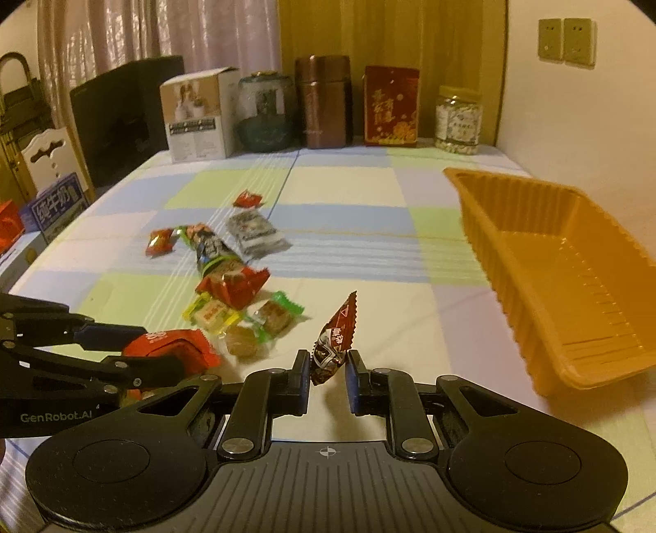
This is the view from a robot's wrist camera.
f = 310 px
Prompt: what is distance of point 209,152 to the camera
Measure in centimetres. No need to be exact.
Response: ~55 centimetres

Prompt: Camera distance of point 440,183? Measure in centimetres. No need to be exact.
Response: ~43 centimetres

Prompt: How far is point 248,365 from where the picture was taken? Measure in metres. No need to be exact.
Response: ~0.20 metres

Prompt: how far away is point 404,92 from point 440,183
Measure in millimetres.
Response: ~216 millimetres

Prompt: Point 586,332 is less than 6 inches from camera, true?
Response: no

